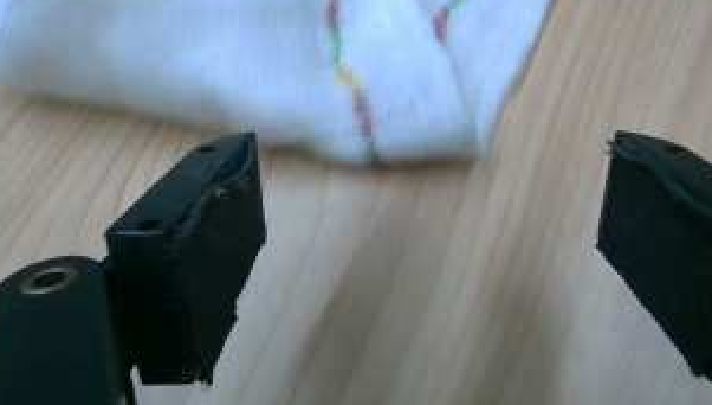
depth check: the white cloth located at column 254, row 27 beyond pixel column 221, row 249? Yes.
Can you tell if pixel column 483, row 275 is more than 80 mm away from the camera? Yes.
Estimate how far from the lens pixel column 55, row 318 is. 6.5 cm or so.
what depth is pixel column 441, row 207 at Its depth is about 13.2 cm.
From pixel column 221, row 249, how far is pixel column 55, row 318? About 2.6 cm apart.
